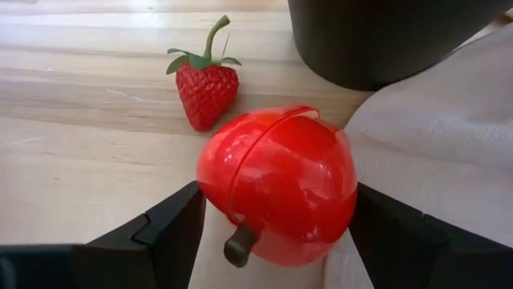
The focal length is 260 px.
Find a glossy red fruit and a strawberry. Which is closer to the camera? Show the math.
Glossy red fruit: at (276, 193), depth ≈ 7.6 cm
Strawberry: at (207, 88), depth ≈ 12.6 cm
Compare the depths: 7.6 < 12.6
Answer: glossy red fruit
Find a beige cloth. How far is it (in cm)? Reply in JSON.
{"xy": [434, 128], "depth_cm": 12.2}
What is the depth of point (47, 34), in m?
0.185
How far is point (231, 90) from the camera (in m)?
0.129
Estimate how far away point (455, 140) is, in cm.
11.8
